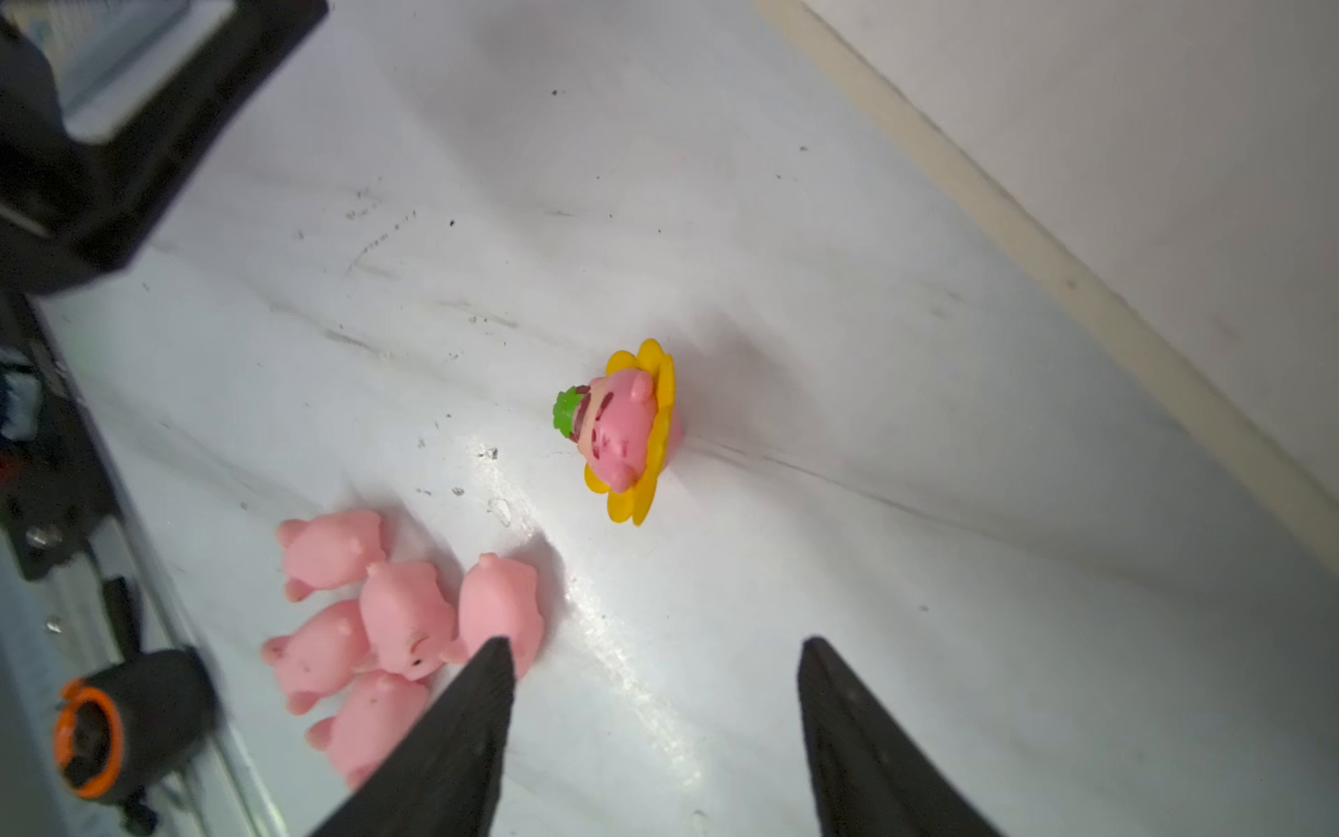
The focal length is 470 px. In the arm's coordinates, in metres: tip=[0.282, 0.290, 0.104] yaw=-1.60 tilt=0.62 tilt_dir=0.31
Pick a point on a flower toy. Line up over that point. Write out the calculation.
Flower toy: at (621, 423)
Where the gripper would land: (709, 569)
Gap right in the picture ≈ -0.019 m
Gap up in the picture ≈ 0.049 m
Picture right, in the arm's axes = (cos(yaw), sin(yaw)) = (cos(-1.60), sin(-1.60)) = (-0.029, -1.000)
Picture up, in the arm's axes = (-sin(yaw), cos(yaw)) = (1.000, -0.029)
Move = gap right * picture right + gap up * picture up = -0.019 * (-0.029, -1.000) + 0.049 * (1.000, -0.029) = (0.050, 0.018) m
New position = tip + move = (0.282, 0.290) + (0.050, 0.018) = (0.332, 0.308) m
Length of the move = sqrt(0.050^2 + 0.018^2) = 0.053 m
Lined up before moving (within 0.02 m)? 0.053 >= 0.02, so no
